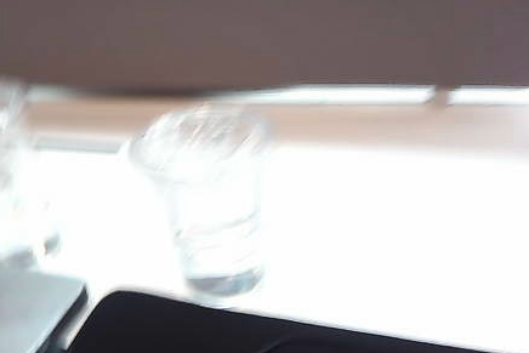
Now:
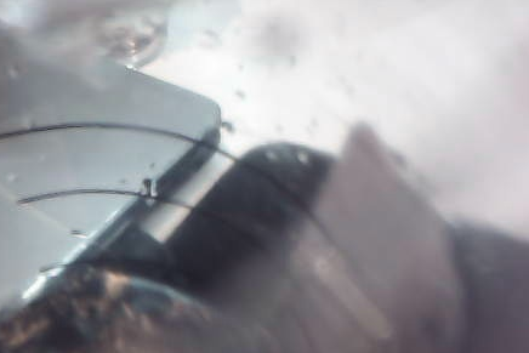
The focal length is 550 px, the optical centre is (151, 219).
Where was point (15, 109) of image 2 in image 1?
out of view
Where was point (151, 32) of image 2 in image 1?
[53, 246]
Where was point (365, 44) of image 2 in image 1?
[161, 231]
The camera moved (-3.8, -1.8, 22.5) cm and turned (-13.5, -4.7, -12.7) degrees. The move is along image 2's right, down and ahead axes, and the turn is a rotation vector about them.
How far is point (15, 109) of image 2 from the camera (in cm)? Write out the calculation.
Match in image 1: out of view, so can't triangulate
Estimated depth: about 19.7 cm
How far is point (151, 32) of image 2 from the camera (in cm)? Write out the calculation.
Match in image 1: (53, 246)
Lens distortion: small
Without the rotation = (53, 246) rotated by (13.5, 4.7, 12.7) degrees = (108, 99)
Disparity in y = 99 - 32 = 67 px
Pixels from centre = 99 - 219 = -120 px
Depth = (focal length * move down - pixels from centre * move ahead) / disparity = (550 * (-1.8) - (-120) * 22.5) / 67 = (-990 - (-2700)) / 67 = 1710 / 67 = 25.5 cm
